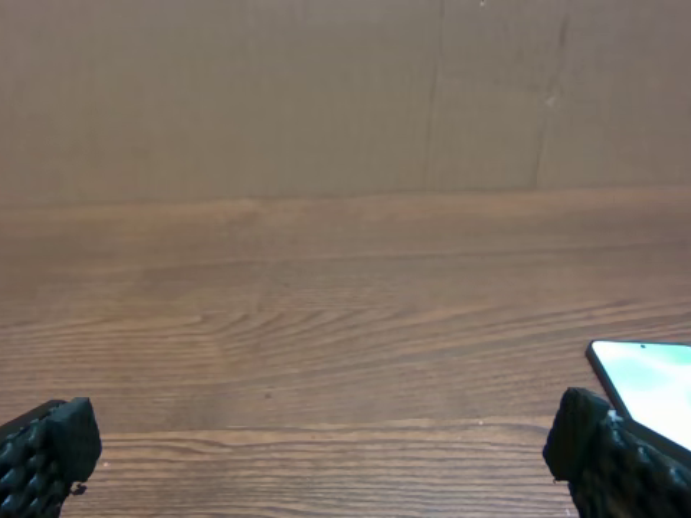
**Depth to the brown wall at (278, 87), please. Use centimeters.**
Around 53.9 centimeters.

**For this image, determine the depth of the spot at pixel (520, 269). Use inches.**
Its depth is about 18.2 inches.

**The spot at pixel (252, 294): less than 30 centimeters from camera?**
Nope

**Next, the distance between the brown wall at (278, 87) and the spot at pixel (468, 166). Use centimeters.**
Just about 25.7 centimeters.

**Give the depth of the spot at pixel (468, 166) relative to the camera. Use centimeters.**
61.0 centimeters from the camera.

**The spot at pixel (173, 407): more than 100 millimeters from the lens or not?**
Yep

